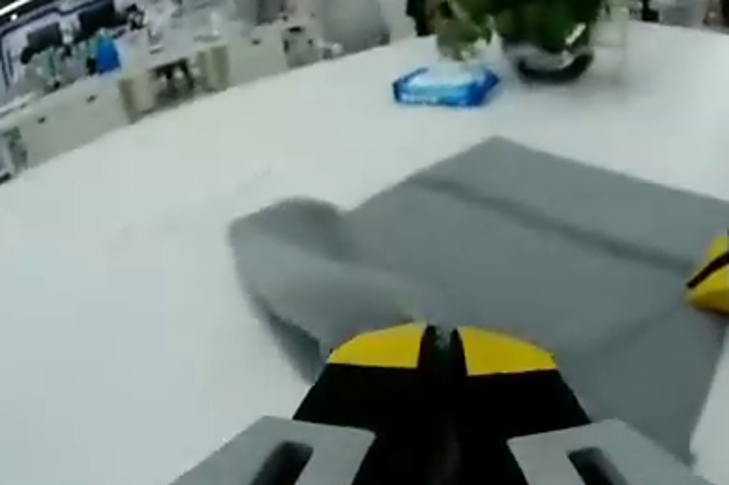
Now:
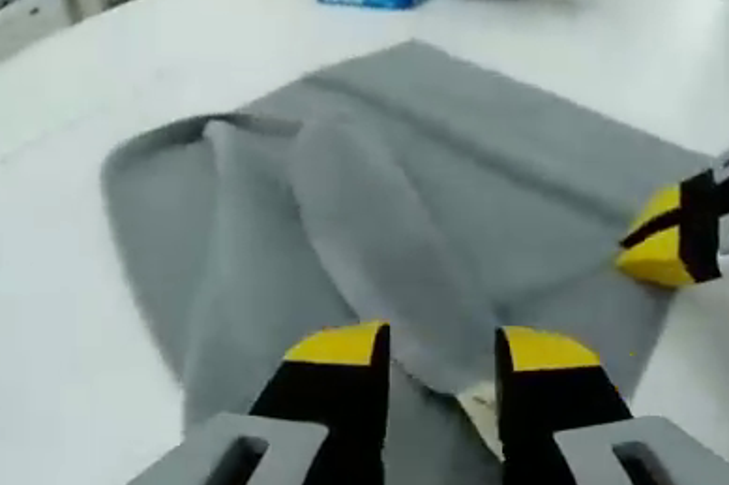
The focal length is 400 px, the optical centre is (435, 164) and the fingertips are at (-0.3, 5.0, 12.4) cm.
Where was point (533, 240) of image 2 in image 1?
[621, 293]
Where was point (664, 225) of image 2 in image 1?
[719, 266]
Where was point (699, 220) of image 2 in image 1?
out of view
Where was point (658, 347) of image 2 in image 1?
[722, 361]
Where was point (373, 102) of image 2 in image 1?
[475, 196]
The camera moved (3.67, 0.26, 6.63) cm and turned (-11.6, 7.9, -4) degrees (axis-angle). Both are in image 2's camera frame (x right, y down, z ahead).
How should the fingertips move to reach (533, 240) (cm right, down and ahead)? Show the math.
Same point in image 1: (621, 293)
Lens distortion: too large to triangulate
Depth ≈ 21.8 cm
Right of the camera ≈ 5.5 cm
Down from the camera ≈ 4.3 cm
From the fingertips = (right, down, depth) - fingertips = (5.5, 4.3, 21.8) - (-0.3, 5.0, 12.4) = (5.8, -0.7, 9.4) cm
If I closed now, would that point be between the fingertips? no
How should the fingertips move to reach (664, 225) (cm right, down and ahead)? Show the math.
Same point in image 1: (719, 266)
Lens distortion: too large to triangulate
Depth ≈ 18.3 cm
Right of the camera ≈ 12.0 cm
Down from the camera ≈ 3.2 cm
From the fingertips = (right, down, depth) - fingertips = (12.0, 3.2, 18.3) - (-0.3, 5.0, 12.4) = (12.3, -1.8, 5.9) cm
If I closed now, would that point be between the fingertips? no
